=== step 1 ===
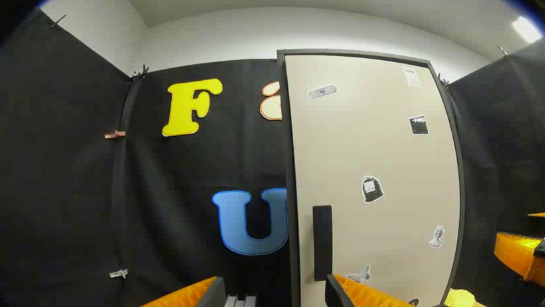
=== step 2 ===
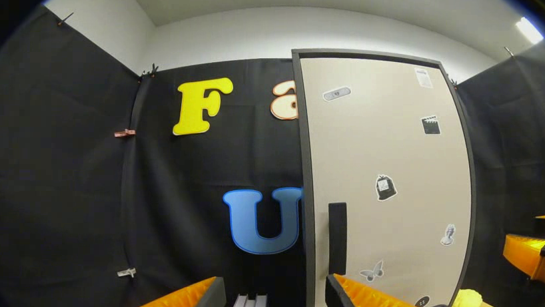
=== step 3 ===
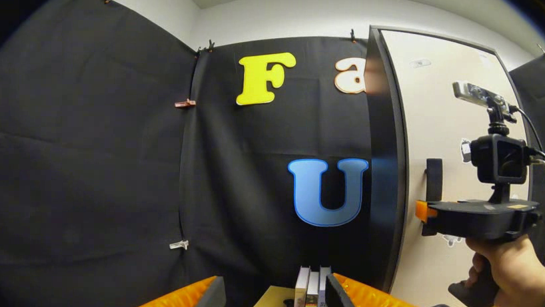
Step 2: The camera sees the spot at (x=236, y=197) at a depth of eighty-one centimetres.
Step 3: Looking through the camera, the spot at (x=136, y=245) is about fifty-nine centimetres away.
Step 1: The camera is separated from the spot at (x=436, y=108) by thirty-six centimetres.
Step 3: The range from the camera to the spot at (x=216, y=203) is eighty-eight centimetres.
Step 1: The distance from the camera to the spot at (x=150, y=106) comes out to eighty-eight centimetres.
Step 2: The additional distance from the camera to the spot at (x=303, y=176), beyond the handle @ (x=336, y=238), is six centimetres.
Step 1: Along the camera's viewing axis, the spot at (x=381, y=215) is thirty-three centimetres out.
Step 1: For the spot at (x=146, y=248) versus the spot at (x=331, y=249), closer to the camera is the spot at (x=331, y=249).
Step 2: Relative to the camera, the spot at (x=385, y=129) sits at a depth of thirty-seven centimetres.
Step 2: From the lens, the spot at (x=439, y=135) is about thirty-five centimetres away.
